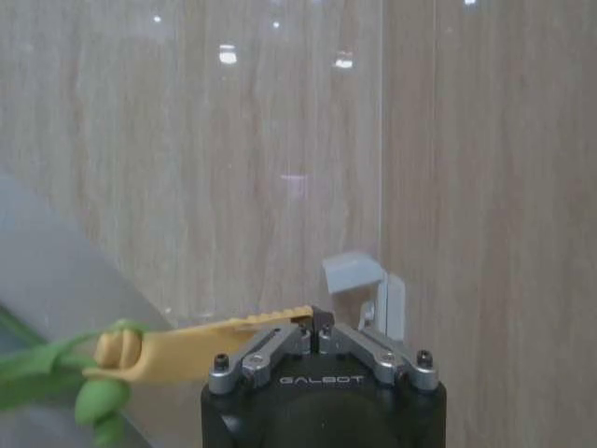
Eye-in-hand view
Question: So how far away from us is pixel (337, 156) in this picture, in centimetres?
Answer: Depth: 61.2 cm.

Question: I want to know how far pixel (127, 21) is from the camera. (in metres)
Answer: The depth is 0.572 m.

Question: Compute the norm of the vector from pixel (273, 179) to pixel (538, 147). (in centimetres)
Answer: Around 42.8 cm.

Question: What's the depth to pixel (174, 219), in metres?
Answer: About 0.602 m.

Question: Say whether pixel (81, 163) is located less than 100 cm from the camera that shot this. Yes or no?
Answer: yes

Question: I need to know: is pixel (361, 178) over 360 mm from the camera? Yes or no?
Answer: yes

